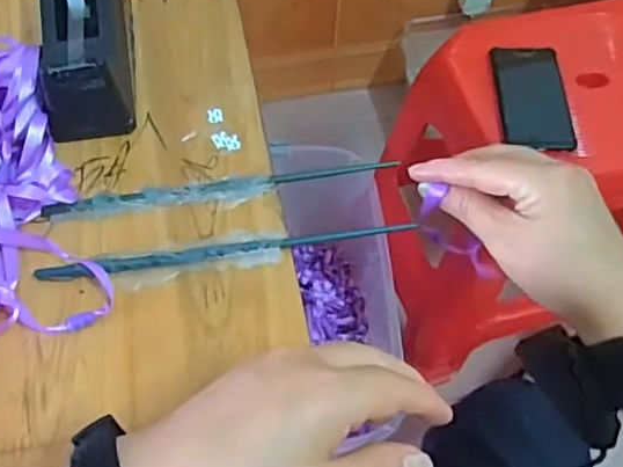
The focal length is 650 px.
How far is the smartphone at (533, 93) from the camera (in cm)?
74.7
